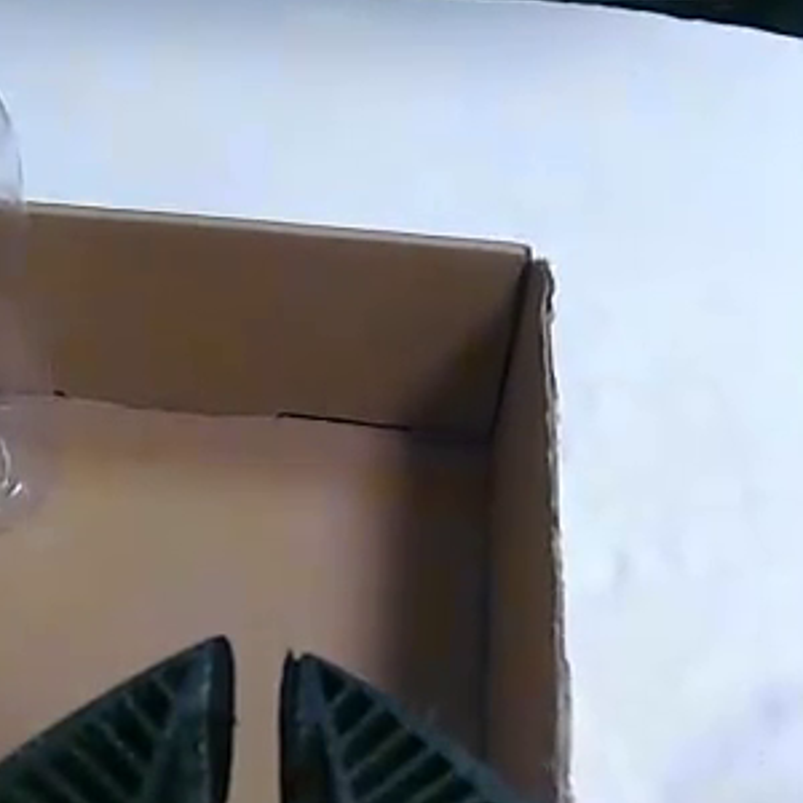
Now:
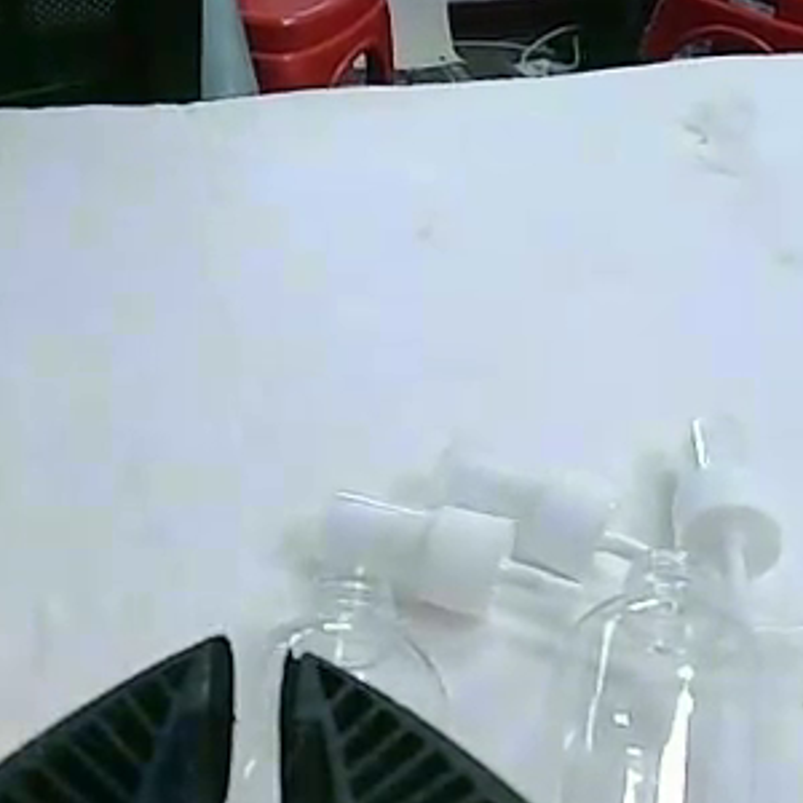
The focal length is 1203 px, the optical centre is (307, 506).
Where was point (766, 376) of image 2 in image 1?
out of view
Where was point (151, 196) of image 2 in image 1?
[798, 141]
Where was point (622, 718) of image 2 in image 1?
out of view
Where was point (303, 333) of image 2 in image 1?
out of view
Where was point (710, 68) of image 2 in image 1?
out of view
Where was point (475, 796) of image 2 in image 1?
on the gripper
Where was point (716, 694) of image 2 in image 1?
out of view
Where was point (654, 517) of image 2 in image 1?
out of view
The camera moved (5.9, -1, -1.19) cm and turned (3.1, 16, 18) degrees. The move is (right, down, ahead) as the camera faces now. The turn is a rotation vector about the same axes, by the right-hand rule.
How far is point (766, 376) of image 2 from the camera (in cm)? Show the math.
Match in image 1: out of view, so can't triangulate
Depth by eye ≈ 35.6 cm
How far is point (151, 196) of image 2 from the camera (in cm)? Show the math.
Match in image 1: (798, 141)
Lens distortion: small
With the camera's turn undone = (798, 141) rotated by (-3.1, -16, -18) degrees = (324, 155)
Shift in x = 324 − 151 = 173 px
Pixels from centre = 324 − 307 = 17 px
Depth = (focal length × move right − pixels from centre × move ahead) ÷ shift = (1203 × 5.9 − 17 × (-1.19)) ÷ 173 = (7097.7 − (-20.23)) ÷ 173 = 7117.93 ÷ 173 = 41.1 cm
